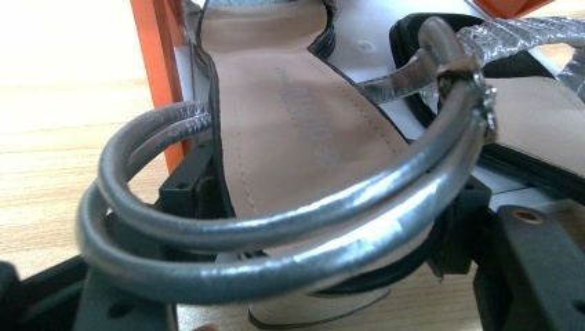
What's the range from the camera to the orange leg @ column 155, row 68? Tell me briefly.
Close to 4.0 in.
As seen in the photo, which lies farther from the camera: the spot at column 512, row 174 or the spot at column 322, row 185? Tell me briefly.
The spot at column 512, row 174 is deeper.
Work out how far the spot at column 538, row 122 is from the camera's viewpoint. Tell me briefly.
5.4 in from the camera.
Looking at this photo, what's the depth of the spot at column 327, row 173? Tell me briefly.
Roughly 3.0 in from the viewpoint.
